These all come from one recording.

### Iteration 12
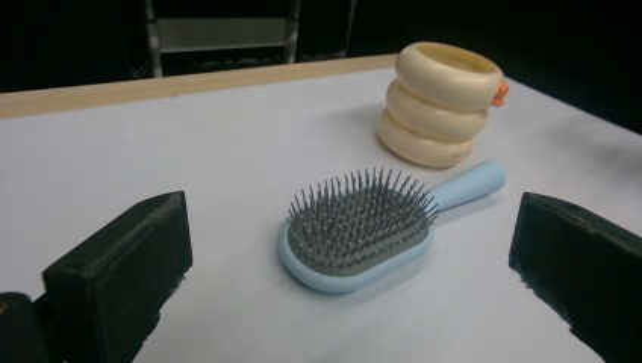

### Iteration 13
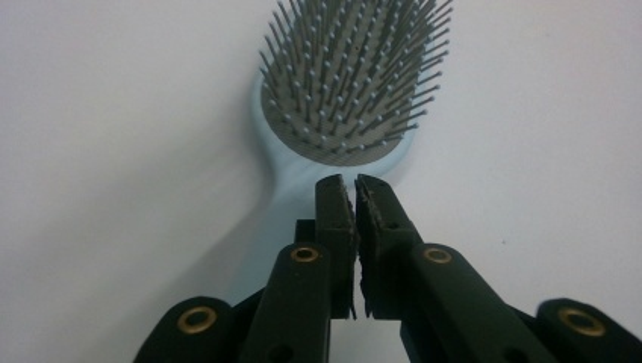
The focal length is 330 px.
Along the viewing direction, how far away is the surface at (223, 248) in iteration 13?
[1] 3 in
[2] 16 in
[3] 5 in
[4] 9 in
3
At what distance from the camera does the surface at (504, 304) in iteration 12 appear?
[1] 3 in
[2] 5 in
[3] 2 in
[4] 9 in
4

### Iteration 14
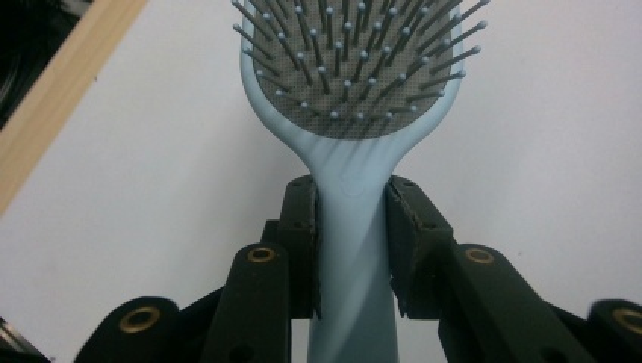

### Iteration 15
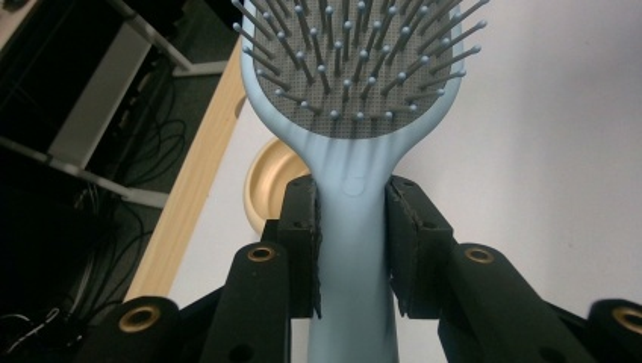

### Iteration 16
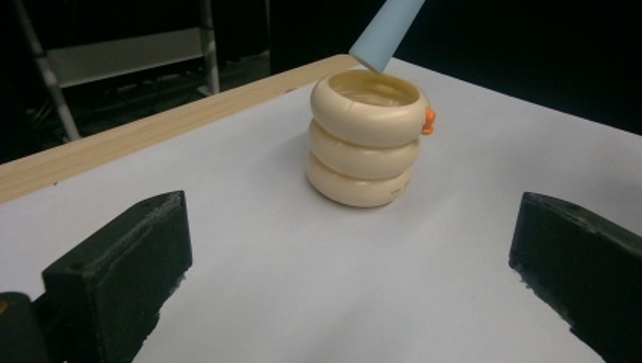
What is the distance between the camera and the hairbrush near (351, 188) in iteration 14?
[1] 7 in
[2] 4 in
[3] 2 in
2
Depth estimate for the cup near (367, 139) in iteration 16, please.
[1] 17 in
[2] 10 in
2
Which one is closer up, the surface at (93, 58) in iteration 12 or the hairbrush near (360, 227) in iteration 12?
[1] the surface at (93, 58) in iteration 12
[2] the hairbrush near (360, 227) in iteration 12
2
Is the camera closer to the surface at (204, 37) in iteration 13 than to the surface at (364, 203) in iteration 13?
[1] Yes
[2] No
2
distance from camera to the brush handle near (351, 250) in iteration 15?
3 in.
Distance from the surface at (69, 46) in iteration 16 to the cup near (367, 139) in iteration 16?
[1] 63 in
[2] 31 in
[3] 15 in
1
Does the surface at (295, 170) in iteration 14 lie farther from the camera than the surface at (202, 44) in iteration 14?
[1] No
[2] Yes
1
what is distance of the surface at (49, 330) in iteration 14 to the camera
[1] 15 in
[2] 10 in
2
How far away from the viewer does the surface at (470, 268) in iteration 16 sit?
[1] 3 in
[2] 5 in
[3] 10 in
3
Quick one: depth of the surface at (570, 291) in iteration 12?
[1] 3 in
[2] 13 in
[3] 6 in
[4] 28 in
1
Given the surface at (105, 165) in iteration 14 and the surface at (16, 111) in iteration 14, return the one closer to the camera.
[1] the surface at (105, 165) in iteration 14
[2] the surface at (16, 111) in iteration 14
1
